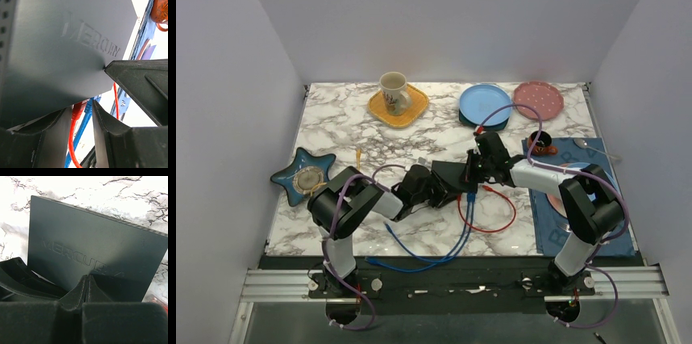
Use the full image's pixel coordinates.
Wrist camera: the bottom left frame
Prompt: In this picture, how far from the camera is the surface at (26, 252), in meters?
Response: 0.236 meters

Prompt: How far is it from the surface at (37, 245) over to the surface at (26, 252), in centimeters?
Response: 6.6 centimeters

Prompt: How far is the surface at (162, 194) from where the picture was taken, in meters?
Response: 0.118 meters

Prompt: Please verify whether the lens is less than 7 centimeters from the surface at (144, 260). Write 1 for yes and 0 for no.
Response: 0

